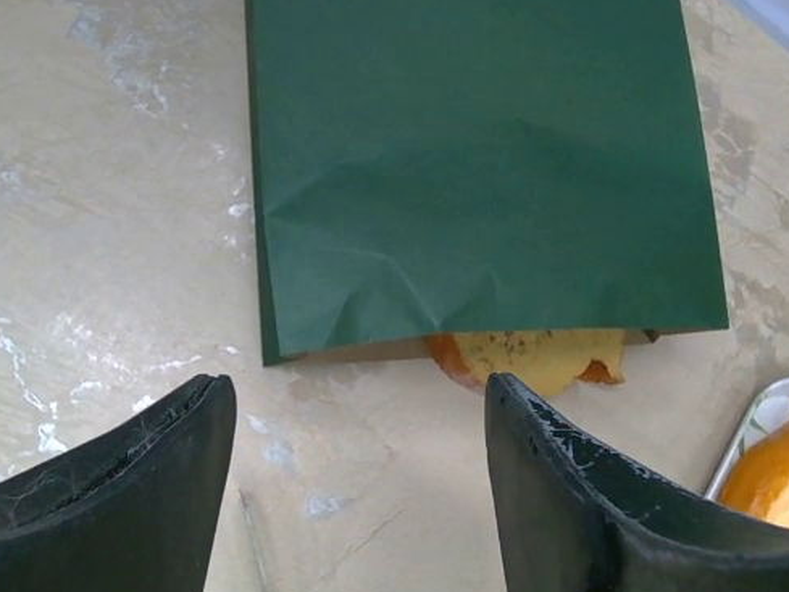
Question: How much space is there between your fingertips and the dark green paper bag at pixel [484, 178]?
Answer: 207 mm

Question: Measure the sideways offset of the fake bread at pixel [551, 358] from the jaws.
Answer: 97 mm right

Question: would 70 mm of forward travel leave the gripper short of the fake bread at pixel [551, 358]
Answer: Yep

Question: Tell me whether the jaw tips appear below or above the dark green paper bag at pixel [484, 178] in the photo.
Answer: Below

